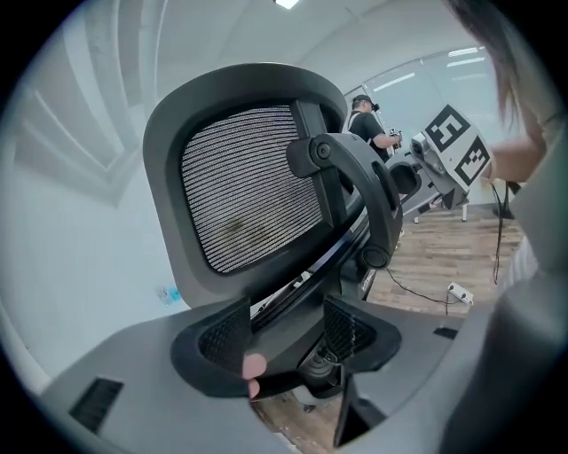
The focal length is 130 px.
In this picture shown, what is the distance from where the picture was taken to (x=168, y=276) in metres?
0.772

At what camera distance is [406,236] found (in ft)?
4.324

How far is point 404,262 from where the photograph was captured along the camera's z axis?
105.0 centimetres

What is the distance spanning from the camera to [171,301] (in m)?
0.699

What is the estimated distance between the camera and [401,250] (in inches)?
46.72

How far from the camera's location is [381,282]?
3.301 feet

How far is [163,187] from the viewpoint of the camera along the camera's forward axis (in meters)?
0.073
